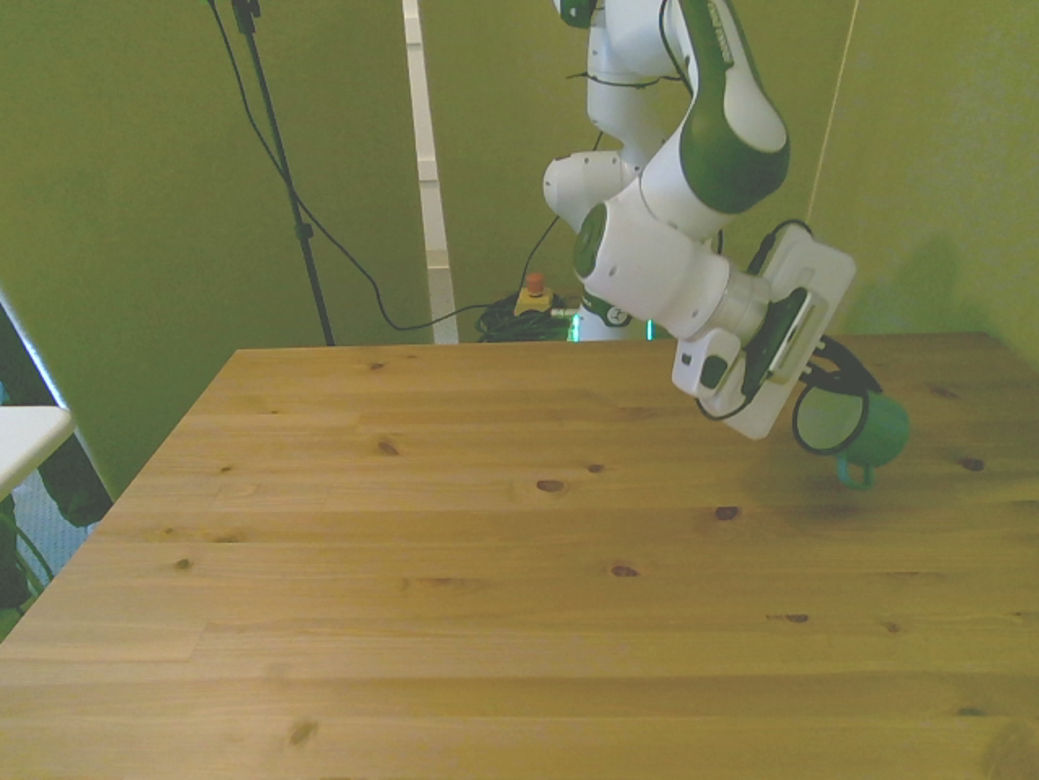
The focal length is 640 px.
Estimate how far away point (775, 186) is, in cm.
54.1
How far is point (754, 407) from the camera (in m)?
0.62
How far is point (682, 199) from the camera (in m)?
0.57
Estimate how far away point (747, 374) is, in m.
0.62
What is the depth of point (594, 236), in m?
0.56
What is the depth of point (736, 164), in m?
0.52
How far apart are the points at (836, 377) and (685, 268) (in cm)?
20.8
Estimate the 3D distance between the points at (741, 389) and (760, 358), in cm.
3.5
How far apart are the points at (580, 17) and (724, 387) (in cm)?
53.9
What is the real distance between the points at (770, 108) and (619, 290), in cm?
19.3
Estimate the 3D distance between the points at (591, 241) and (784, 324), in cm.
20.8
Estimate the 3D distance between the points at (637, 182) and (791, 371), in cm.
23.6
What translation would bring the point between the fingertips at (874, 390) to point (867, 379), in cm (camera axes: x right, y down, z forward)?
-1.5, -1.1, -1.6
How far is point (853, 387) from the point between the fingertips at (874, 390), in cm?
3.4
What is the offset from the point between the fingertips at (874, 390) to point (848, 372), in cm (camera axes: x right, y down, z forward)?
-3.7, -1.8, -2.0
